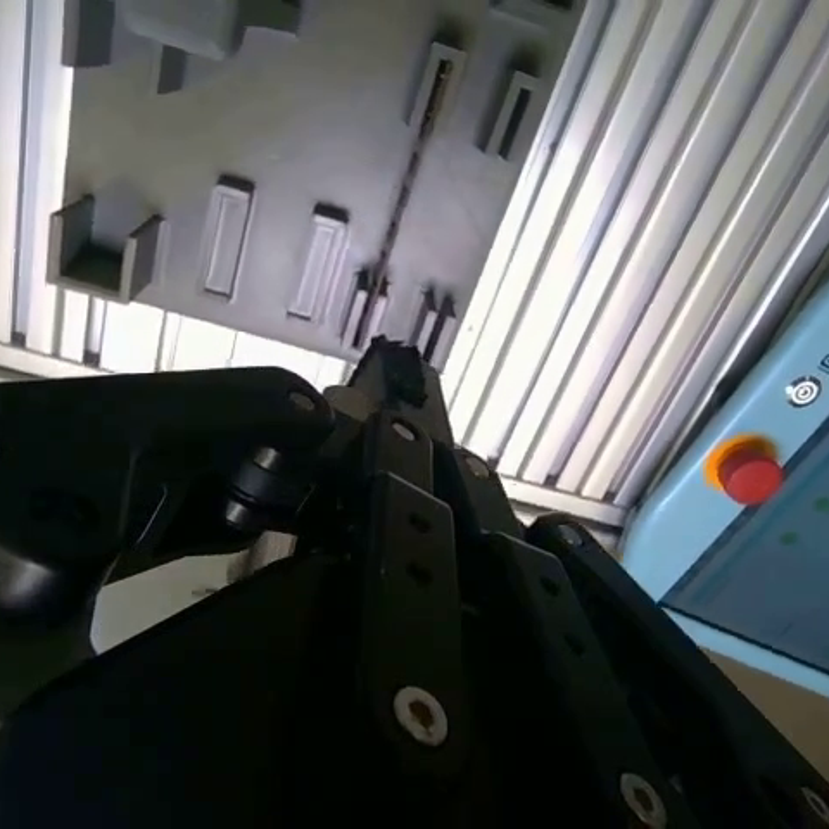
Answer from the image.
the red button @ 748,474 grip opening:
3 centimetres
